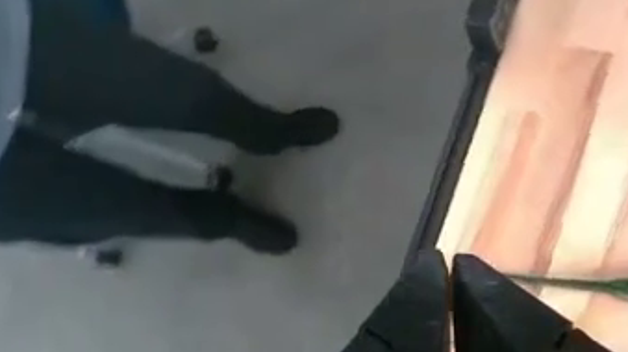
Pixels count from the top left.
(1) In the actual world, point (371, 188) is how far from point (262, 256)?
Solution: I'd say 0.33 metres.
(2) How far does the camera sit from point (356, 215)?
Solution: 1.46 metres or so.
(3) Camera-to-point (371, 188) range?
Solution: Its depth is about 1.46 metres.
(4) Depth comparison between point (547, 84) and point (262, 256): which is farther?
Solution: Looks like point (262, 256).
